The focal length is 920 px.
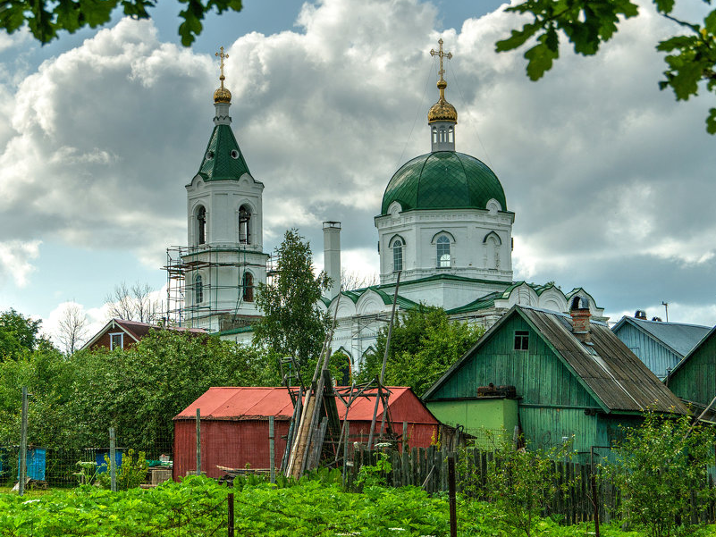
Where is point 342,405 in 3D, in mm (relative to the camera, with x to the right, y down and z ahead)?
(-408, 3621, 24490)

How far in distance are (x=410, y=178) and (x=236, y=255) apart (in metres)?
12.3

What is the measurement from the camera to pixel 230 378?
31.0 metres

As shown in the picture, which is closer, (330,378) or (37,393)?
(330,378)

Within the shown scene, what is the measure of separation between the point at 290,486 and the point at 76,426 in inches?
632

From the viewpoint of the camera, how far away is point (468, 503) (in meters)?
14.3

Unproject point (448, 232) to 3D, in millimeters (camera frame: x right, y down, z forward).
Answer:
(4782, -1899, 49361)

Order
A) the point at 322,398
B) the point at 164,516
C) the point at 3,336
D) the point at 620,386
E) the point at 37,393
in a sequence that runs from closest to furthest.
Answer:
1. the point at 164,516
2. the point at 322,398
3. the point at 620,386
4. the point at 37,393
5. the point at 3,336

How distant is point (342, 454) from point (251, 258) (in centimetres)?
3789

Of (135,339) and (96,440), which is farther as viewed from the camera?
(135,339)

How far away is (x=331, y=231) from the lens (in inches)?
2145

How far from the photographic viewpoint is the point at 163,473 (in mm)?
25241

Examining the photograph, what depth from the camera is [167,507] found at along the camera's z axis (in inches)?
455

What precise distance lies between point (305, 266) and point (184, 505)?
2996cm

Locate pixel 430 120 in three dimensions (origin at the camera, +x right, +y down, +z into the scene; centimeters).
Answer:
(423, -870, 5438)

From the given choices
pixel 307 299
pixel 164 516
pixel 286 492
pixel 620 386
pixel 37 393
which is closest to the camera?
pixel 164 516

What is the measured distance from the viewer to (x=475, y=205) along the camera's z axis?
49608mm

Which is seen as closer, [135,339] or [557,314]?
[557,314]

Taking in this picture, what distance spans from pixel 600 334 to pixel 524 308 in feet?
10.2

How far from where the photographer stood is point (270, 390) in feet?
81.5

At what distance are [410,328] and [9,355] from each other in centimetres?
2002

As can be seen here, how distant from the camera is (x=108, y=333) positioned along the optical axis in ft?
165

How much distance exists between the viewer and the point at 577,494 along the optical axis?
16496 mm
